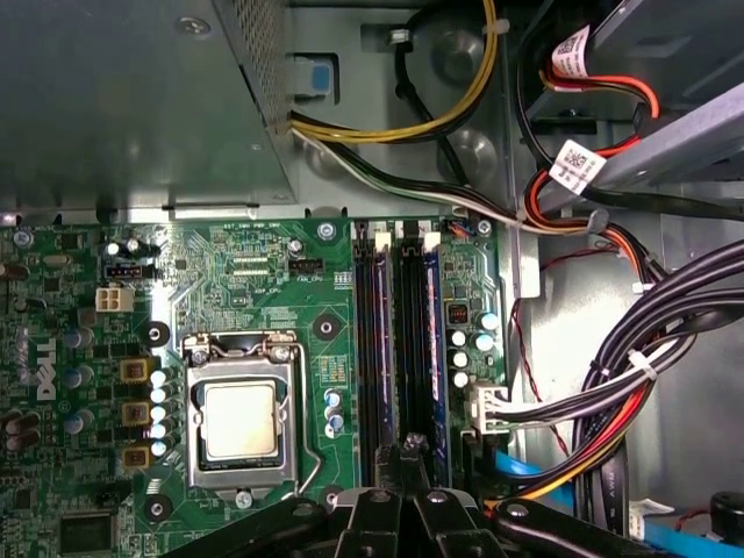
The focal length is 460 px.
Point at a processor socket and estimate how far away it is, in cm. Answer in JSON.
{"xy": [241, 419], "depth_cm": 19.7}
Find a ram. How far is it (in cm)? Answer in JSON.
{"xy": [437, 351], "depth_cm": 19.0}
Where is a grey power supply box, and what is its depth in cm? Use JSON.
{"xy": [129, 105], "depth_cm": 11.1}
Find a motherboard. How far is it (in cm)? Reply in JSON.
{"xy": [243, 291], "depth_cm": 20.6}
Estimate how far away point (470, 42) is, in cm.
23.2
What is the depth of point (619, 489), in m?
0.155
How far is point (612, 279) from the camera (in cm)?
23.5
